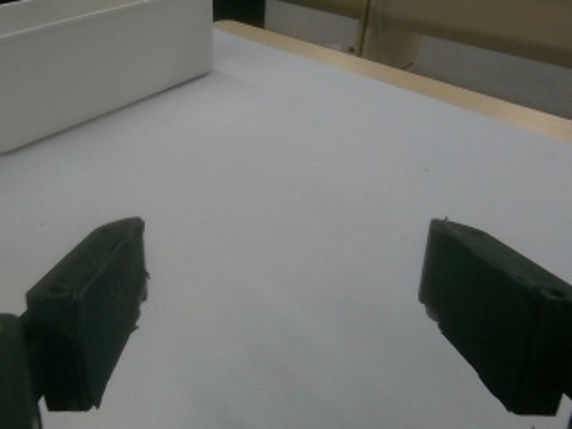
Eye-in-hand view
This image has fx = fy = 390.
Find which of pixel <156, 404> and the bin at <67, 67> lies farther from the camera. the bin at <67, 67>
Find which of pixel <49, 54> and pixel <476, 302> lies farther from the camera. pixel <49, 54>
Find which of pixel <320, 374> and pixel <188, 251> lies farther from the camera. pixel <188, 251>
